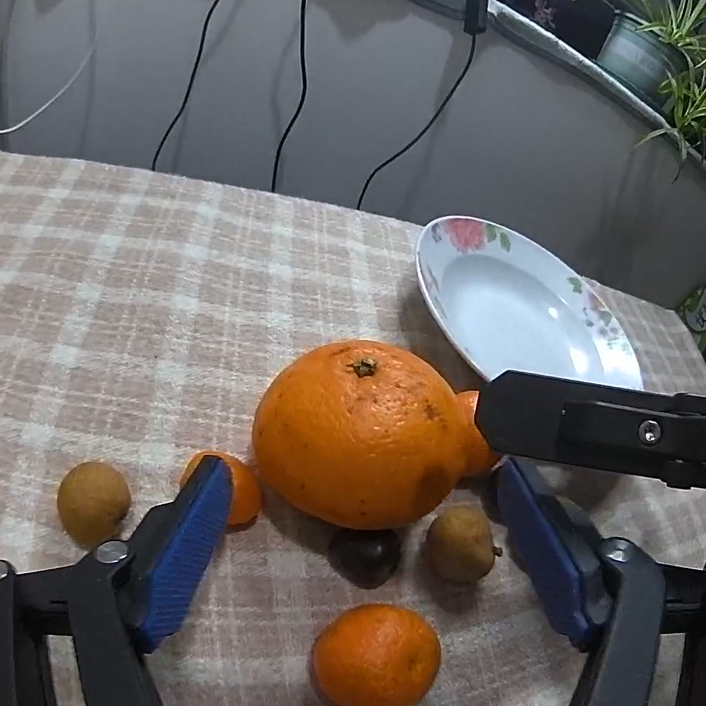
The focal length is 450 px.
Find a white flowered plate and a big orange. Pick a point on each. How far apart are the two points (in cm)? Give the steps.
White flowered plate: at (509, 305), depth ≈ 29.6 cm
Big orange: at (360, 432), depth ≈ 12.2 cm
Gap across the image ≈ 11.3 cm
Depth gap = 29.6 - 12.2 = 17.4 cm
Distance = sqrt(gap across the image^2 + depth gap^2) = sqrt(11.3^2 + 17.4^2) = 20.7 cm
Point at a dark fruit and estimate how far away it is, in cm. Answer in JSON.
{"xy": [364, 557], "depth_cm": 13.8}
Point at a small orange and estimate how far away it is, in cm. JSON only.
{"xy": [376, 658], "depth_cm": 10.1}
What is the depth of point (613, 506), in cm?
21.9
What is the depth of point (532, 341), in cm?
28.1
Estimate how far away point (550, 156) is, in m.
0.492
